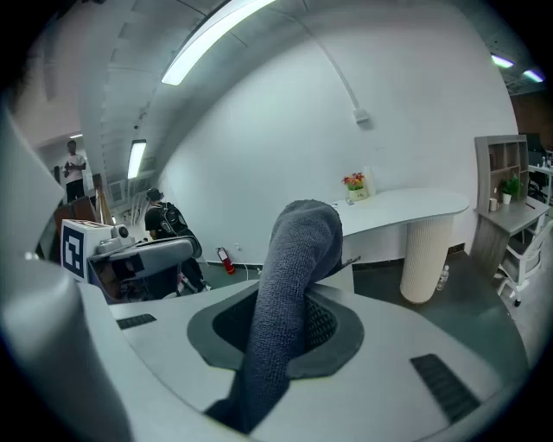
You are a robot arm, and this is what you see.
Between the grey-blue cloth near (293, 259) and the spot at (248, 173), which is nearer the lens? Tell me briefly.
The grey-blue cloth near (293, 259).

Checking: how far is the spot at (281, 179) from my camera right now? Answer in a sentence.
The spot at (281, 179) sits about 116.7 centimetres away.

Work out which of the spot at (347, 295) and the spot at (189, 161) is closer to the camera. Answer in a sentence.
The closer one is the spot at (347, 295).

